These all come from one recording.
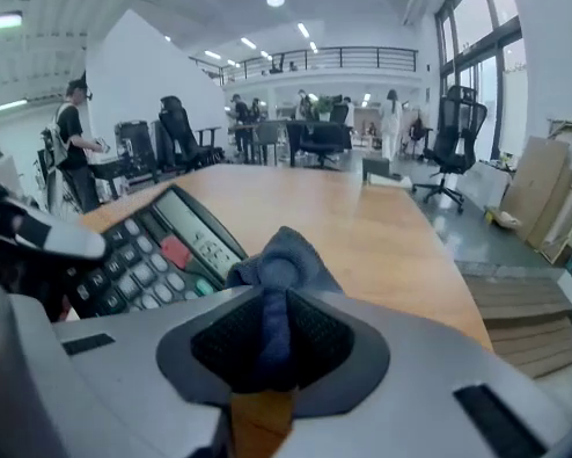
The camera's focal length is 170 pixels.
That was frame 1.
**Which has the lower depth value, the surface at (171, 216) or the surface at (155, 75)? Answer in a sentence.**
Pretty sure it's the surface at (171, 216).

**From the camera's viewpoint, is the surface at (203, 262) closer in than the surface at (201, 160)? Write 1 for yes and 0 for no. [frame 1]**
1

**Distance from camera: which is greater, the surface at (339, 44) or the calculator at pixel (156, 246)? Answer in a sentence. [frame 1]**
The surface at (339, 44) is the more distant one.

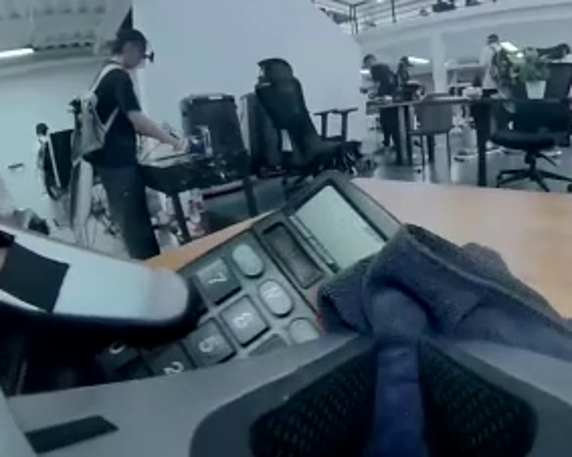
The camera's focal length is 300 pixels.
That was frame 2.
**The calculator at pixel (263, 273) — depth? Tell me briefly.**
Looks like 0.147 m.

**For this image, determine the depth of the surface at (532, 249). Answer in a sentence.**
The camera is 0.406 m from the surface at (532, 249).

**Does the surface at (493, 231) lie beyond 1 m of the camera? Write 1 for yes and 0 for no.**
0

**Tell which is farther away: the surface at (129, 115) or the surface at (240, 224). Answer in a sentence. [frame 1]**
The surface at (129, 115) lies farther out.

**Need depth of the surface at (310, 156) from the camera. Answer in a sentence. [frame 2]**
The depth is 2.229 m.

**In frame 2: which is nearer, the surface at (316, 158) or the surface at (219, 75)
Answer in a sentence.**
The surface at (316, 158) sits closer.

